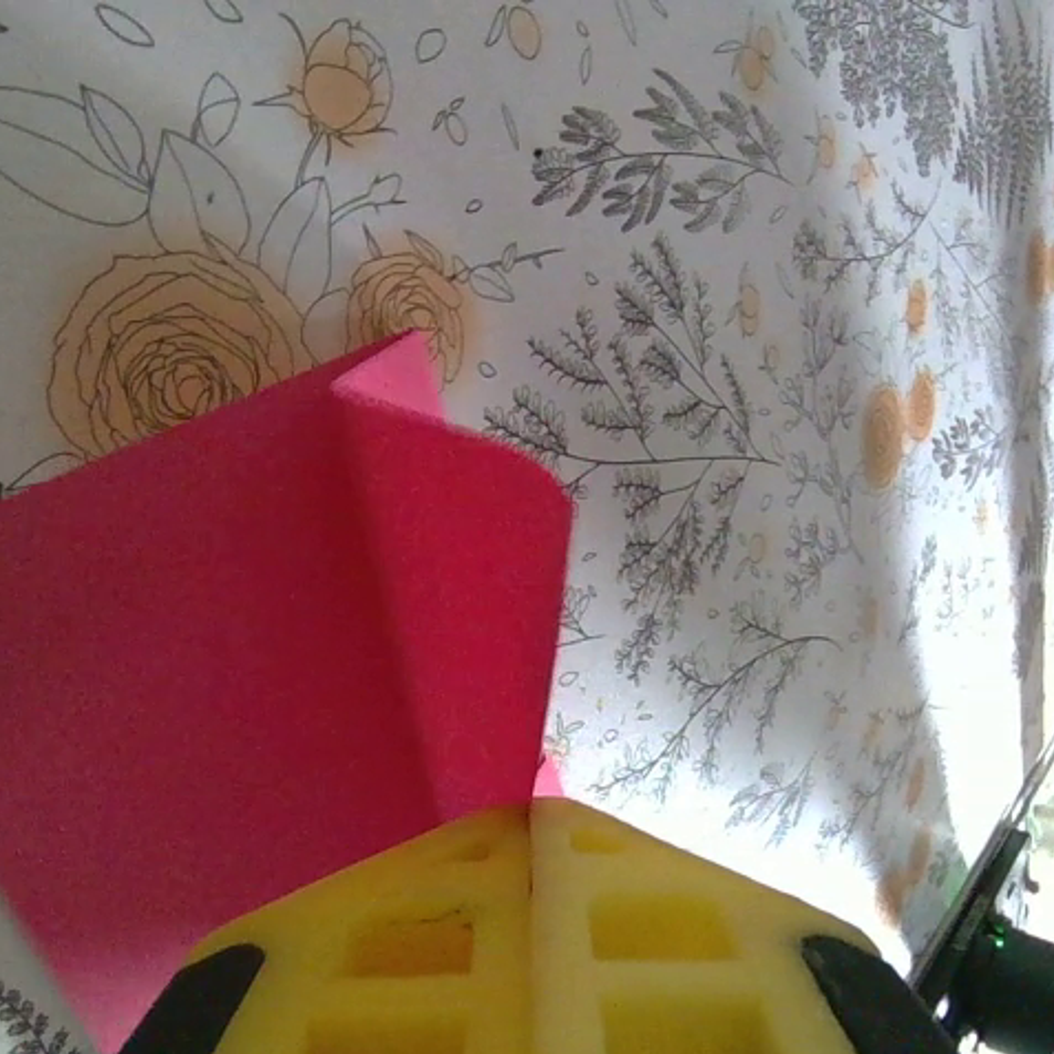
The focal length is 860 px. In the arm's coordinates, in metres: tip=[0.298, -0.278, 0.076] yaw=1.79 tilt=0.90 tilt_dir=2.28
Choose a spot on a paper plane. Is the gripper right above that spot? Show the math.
Paper plane: pixel (222, 686)
Where the gripper would land: (269, 745)
Gap right in the image ≈ -0.007 m
Gap up in the image ≈ 0.010 m
Image right, in the arm's axes = (cos(yaw), sin(yaw)) = (cos(1.79), sin(1.79)) = (-0.217, 0.976)
Image up, in the arm's axes = (-sin(yaw), cos(yaw)) = (-0.976, -0.217)
Move = gap right × image right + gap up × image up = -0.007 × (-0.217, 0.976) + 0.010 × (-0.976, -0.217) = (-0.008, -0.009) m
Target = tip + move = (0.298, -0.278) + (-0.008, -0.009) = (0.290, -0.287) m
Distance to move = √((-0.008)² + (-0.009)²) = 0.012 m
Lined up (within 0.02 m)? 0.012 < 0.02, so yes
